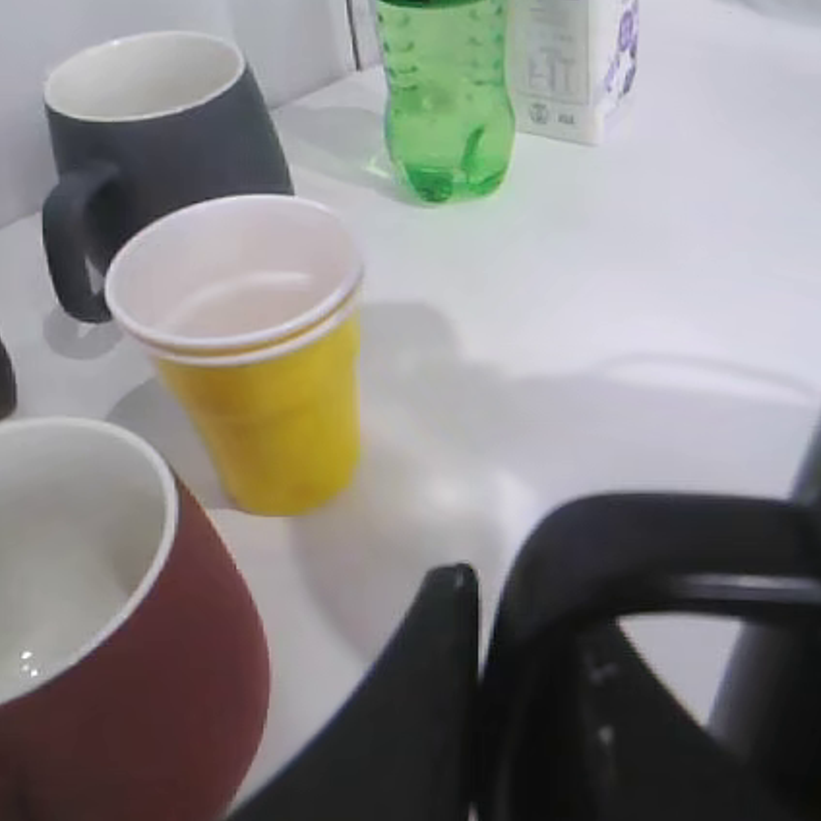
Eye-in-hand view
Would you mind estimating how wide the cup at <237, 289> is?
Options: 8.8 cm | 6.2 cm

6.2 cm

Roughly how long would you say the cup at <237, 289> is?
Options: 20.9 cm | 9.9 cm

9.9 cm

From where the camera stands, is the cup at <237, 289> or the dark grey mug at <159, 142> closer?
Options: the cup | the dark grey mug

the cup

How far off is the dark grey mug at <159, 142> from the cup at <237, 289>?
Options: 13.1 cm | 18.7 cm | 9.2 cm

9.2 cm

